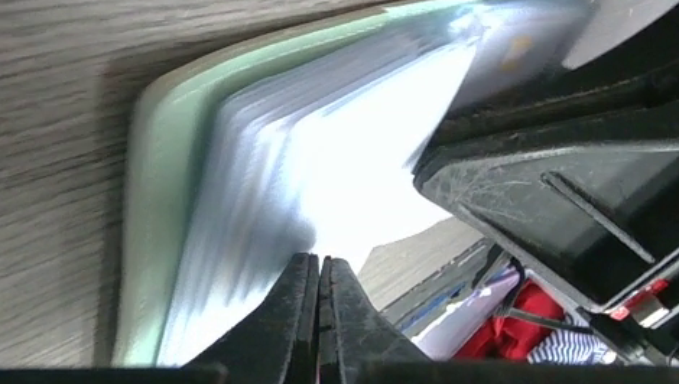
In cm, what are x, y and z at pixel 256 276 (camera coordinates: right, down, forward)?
(-1.9, 1.9, 14.4)

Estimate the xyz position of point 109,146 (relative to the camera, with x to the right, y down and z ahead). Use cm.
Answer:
(-3.6, -0.7, 9.7)

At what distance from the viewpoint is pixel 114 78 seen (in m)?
0.088

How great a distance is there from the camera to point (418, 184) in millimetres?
174

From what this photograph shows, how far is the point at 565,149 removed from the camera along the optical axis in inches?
6.50

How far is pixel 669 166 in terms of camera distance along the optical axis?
0.180 m

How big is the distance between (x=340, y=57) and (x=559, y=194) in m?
0.087

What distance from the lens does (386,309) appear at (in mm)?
349

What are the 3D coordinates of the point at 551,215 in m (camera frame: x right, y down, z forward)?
(0.062, 0.007, 0.186)

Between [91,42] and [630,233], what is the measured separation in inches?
6.40

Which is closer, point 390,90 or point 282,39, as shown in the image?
point 282,39

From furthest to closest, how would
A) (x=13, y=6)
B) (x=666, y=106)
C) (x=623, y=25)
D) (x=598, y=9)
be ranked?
(x=623, y=25) → (x=598, y=9) → (x=666, y=106) → (x=13, y=6)

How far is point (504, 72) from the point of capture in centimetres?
19.8

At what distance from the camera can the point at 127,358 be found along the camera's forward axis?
0.469 ft

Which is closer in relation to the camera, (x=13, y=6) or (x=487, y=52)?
(x=13, y=6)

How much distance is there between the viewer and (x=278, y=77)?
113mm

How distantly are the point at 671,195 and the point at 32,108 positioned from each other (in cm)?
17.2

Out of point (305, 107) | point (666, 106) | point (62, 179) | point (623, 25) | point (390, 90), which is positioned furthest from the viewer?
point (623, 25)

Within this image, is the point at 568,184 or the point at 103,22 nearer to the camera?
the point at 103,22

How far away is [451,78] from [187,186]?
8.1cm

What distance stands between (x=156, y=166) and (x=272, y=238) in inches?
1.82

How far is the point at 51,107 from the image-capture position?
8.3 cm

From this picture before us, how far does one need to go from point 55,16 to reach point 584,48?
0.781ft
